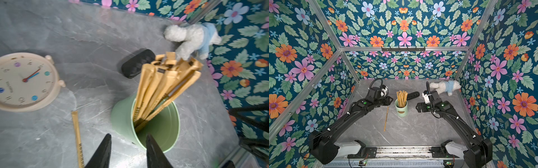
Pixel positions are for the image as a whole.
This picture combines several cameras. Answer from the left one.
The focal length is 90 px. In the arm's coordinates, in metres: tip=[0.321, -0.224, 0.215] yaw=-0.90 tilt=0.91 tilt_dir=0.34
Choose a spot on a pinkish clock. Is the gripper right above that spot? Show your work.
Pinkish clock: pixel (26, 81)
Where the gripper would land: (103, 129)
Offset right in the image ~ -0.184 m
Offset up in the image ~ 0.096 m
Image right, in the arm's axes = (cos(yaw), sin(yaw)) = (cos(-0.90), sin(-0.90)) = (0.622, -0.783)
Image up, in the arm's axes = (-sin(yaw), cos(yaw)) = (0.783, 0.622)
Move = offset right * image right + offset up * image up = -0.184 * (0.622, -0.783) + 0.096 * (0.783, 0.622) = (-0.039, 0.204) m
Target = tip + move = (0.321, -0.224) + (-0.039, 0.204) = (0.282, -0.020) m
Length of the move = sqrt((-0.039)**2 + 0.204**2) = 0.208 m
Lined up (within 0.02 m)? 0.208 >= 0.02, so no
